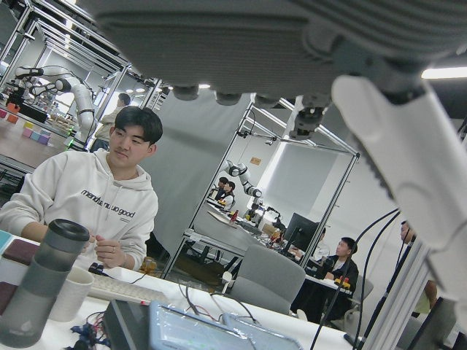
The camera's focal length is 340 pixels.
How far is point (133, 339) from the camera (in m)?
0.694
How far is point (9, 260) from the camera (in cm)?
63.6
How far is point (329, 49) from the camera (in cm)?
8.2
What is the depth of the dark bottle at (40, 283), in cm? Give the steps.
Real size ~ 6.6 cm
Edge pixels: (25, 276), (58, 292)
Size in the image = sqrt((58 - 25)**2 + (292 - 276)**2) = 37 px
Depth = focal length * real size / size in the image = 340 * 6.6 / 37 = 60.6 cm
